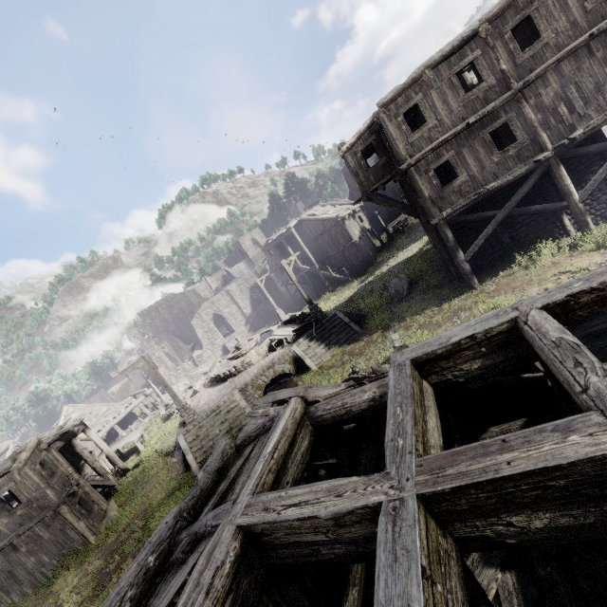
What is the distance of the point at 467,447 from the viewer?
2988 millimetres

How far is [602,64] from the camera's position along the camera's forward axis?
1108cm

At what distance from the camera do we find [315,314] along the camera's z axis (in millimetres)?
20203

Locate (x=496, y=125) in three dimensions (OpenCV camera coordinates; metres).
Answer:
(7.88, -7.26, 12.40)

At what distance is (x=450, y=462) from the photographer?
9.68ft

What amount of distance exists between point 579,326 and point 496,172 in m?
8.08

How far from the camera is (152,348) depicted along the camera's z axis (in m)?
44.2

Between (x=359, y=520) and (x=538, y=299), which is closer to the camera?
(x=359, y=520)

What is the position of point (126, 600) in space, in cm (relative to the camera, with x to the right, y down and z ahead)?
(-253, 426, 435)

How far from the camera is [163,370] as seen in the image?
4025 centimetres

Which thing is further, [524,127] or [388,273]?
[388,273]

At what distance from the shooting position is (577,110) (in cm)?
1164

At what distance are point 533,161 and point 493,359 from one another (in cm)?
1211

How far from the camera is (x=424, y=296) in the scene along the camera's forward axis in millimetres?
17688

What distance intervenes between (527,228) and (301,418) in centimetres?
1564

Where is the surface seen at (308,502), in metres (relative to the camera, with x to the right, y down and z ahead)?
(0.06, 2.35, 3.58)

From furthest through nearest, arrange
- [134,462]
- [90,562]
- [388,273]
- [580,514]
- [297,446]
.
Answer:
[388,273], [134,462], [90,562], [297,446], [580,514]

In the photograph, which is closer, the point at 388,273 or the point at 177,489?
the point at 177,489

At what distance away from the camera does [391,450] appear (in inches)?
140

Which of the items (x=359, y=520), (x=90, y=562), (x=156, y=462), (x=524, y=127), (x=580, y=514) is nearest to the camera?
(x=580, y=514)

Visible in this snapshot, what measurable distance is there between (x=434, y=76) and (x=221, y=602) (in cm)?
1695

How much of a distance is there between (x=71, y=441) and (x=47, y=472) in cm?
282

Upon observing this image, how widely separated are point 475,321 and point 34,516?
68.2ft
